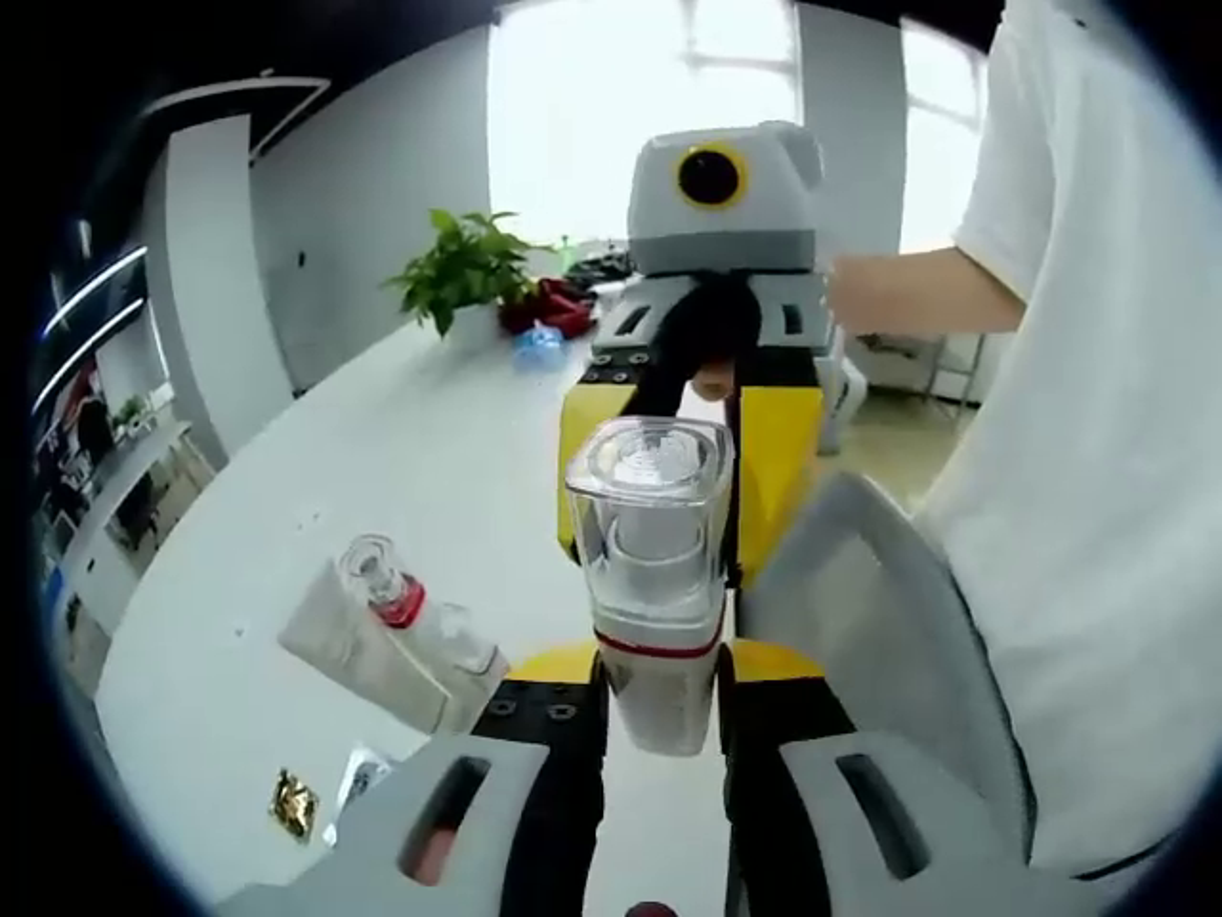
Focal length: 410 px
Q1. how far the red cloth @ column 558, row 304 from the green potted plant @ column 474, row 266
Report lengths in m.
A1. about 0.233 m

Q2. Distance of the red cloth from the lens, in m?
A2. about 0.918 m

